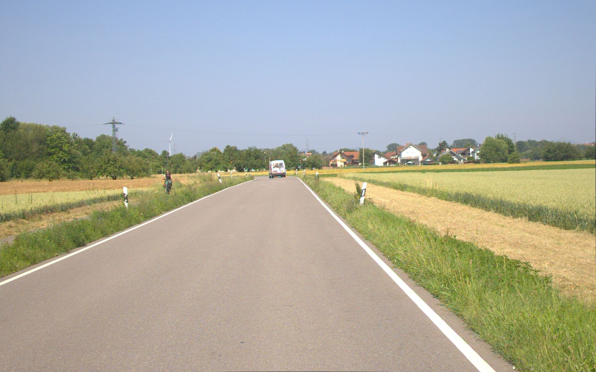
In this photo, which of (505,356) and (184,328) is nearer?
(505,356)

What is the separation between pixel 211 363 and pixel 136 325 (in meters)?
2.24

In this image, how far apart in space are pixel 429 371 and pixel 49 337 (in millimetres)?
3715

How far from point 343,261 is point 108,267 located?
376 cm

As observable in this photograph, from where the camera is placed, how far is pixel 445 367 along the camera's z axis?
8157 mm

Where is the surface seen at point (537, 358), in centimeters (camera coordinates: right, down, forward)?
(176, 128, 774)

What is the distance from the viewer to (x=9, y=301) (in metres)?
13.0

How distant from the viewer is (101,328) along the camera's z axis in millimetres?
10328

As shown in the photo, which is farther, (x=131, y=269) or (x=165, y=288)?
(x=131, y=269)

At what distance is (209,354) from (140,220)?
848 inches

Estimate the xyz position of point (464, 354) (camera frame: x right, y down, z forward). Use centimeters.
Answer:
(138, 140, 869)

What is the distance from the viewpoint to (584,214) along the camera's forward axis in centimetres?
2924

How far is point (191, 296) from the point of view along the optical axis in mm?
12608

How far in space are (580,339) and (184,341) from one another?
344 centimetres

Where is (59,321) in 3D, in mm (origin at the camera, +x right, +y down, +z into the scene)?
(-2434, 1422, 10946)

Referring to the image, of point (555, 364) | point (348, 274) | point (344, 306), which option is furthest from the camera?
point (348, 274)

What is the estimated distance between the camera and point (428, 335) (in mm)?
9679

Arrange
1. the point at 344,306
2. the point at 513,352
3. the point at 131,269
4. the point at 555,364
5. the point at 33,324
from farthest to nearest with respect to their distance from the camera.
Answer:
the point at 131,269 > the point at 344,306 > the point at 33,324 > the point at 513,352 > the point at 555,364

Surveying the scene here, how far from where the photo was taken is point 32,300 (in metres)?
12.9

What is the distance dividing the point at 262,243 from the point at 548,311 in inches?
459

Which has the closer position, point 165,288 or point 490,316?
point 490,316

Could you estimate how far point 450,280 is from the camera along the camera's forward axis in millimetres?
12257

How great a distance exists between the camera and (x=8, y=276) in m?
16.2
